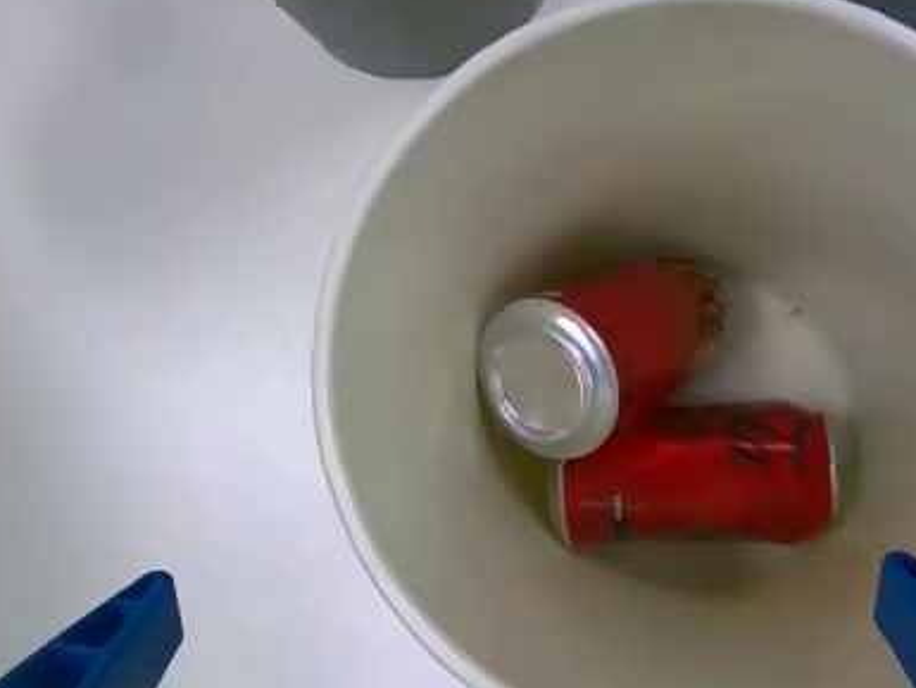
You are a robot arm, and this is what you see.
Question: How wide do my fingers need to spread to hold the can at pixel (567, 372) in centimetres? Number only.
Answer: 6.4

Question: The can at pixel (567, 372) is how far from the camera in centimetres? Number only.
Answer: 35.7

